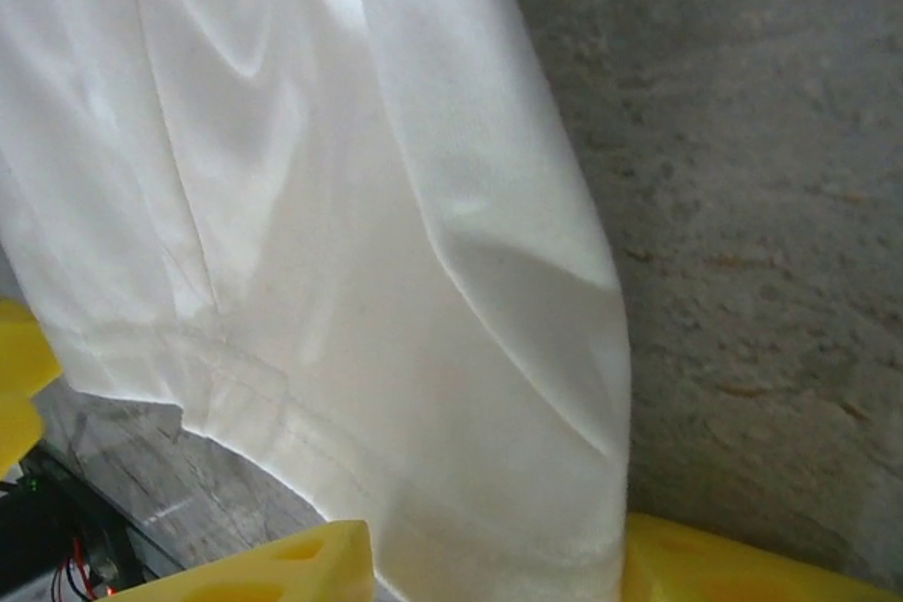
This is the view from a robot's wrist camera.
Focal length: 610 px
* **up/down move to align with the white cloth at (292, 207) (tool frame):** Up: 4 cm.
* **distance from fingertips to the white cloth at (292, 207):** 7 cm.
